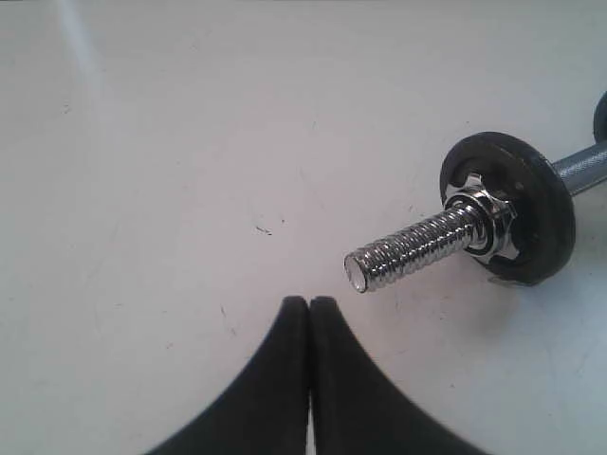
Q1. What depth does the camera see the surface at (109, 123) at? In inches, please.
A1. 16.7 in.

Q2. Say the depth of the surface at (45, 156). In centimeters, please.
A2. 38.3 cm.

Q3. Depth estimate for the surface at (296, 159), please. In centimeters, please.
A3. 37.7 cm.

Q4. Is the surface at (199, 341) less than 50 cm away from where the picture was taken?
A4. Yes.

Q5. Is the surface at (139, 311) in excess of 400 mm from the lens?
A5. No.

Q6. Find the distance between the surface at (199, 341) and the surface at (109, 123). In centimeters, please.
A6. 25.6 cm.

